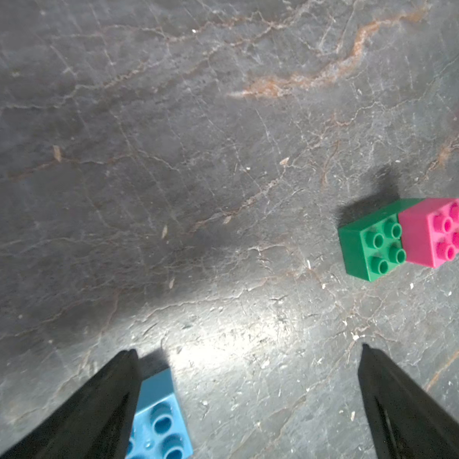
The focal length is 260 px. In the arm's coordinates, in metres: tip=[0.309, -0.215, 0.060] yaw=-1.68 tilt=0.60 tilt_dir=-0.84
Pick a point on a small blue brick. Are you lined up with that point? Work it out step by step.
Small blue brick: at (158, 440)
Spot straight below the gripper: (209, 321)
Gap right in the picture: about -0.028 m
Gap up in the picture: about -0.038 m
Picture right, in the arm's axes = (cos(yaw), sin(yaw)) = (cos(-1.68), sin(-1.68)) = (-0.109, -0.994)
Picture up, in the arm's axes = (-sin(yaw), cos(yaw)) = (0.994, -0.109)
Move = gap right * picture right + gap up * picture up = -0.028 * (-0.109, -0.994) + (-0.038) * (0.994, -0.109) = (-0.035, 0.032) m
New position = tip + move = (0.309, -0.215) + (-0.035, 0.032) = (0.274, -0.183) m
Distance to move = sqrt((-0.035)^2 + 0.032^2) = 0.047 m
Lined up (within 0.02 m)? 0.047 >= 0.02, so no
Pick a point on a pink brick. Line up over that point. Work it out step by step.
Pink brick: at (433, 236)
Spot straight below the gripper: (209, 321)
Gap right in the picture: about 0.124 m
Gap up in the picture: about 0.041 m
Picture right, in the arm's axes = (cos(yaw), sin(yaw)) = (cos(-1.68), sin(-1.68)) = (-0.109, -0.994)
Picture up, in the arm's axes = (-sin(yaw), cos(yaw)) = (0.994, -0.109)
Move = gap right * picture right + gap up * picture up = 0.124 * (-0.109, -0.994) + 0.041 * (0.994, -0.109) = (0.027, -0.128) m
New position = tip + move = (0.309, -0.215) + (0.027, -0.128) = (0.336, -0.343) m
Distance to move = sqrt(0.027^2 + (-0.128)^2) = 0.131 m
Lined up before the move (within 0.02 m)? 0.131 >= 0.02, so no
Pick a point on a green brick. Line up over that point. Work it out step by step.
Green brick: at (372, 249)
Spot straight below the gripper: (209, 321)
Gap right in the picture: about 0.096 m
Gap up in the picture: about 0.033 m
Picture right, in the arm's axes = (cos(yaw), sin(yaw)) = (cos(-1.68), sin(-1.68)) = (-0.109, -0.994)
Picture up, in the arm's axes = (-sin(yaw), cos(yaw)) = (0.994, -0.109)
Move = gap right * picture right + gap up * picture up = 0.096 * (-0.109, -0.994) + 0.033 * (0.994, -0.109) = (0.022, -0.099) m
New position = tip + move = (0.309, -0.215) + (0.022, -0.099) = (0.331, -0.314) m
Distance to move = sqrt(0.022^2 + (-0.099)^2) = 0.101 m
Lined up before the move (within 0.02 m)? 0.101 >= 0.02, so no
